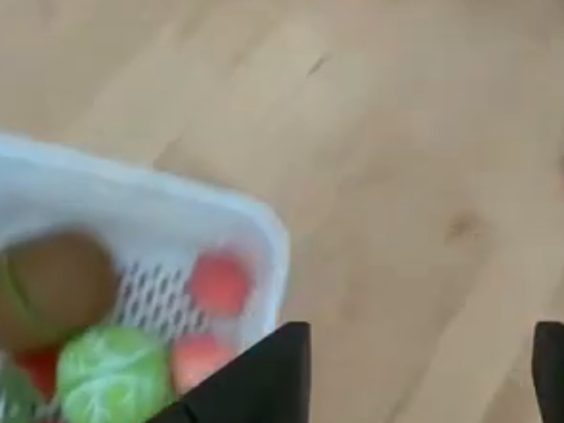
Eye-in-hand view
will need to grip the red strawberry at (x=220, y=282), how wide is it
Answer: 3.0 cm
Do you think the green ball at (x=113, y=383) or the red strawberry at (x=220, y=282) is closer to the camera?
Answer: the green ball
